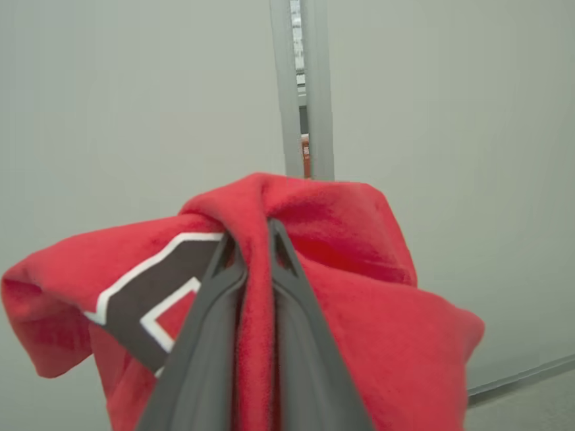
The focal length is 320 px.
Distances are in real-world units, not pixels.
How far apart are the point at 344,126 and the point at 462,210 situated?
0.929 feet

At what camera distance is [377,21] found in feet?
1.628

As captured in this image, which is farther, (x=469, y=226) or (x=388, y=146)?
(x=469, y=226)

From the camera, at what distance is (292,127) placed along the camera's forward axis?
1.652 ft

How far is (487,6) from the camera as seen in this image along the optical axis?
1.776 feet

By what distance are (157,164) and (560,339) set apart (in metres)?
0.960

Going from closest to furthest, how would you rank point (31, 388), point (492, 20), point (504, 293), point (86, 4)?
point (86, 4)
point (31, 388)
point (492, 20)
point (504, 293)

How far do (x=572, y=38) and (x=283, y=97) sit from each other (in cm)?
53.9

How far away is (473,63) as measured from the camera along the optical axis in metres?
0.561

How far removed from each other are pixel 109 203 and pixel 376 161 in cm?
43.0

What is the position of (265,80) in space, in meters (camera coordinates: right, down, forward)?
(-0.033, -0.201, 0.475)

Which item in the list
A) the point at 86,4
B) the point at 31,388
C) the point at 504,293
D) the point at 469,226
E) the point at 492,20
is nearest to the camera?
the point at 86,4

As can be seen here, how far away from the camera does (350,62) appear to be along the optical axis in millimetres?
500

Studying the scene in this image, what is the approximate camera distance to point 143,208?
465 millimetres

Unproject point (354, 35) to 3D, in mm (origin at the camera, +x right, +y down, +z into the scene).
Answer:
(98, -271, 492)

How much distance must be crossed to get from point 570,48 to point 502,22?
0.161m

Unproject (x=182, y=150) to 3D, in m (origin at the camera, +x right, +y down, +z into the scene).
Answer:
(-0.157, -0.098, 0.462)

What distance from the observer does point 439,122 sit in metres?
0.571

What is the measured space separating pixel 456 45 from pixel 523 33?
0.135 meters

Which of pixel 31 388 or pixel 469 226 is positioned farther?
pixel 469 226

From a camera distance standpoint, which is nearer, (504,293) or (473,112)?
(473,112)

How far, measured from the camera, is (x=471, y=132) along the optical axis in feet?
1.948

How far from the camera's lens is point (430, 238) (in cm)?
62.5
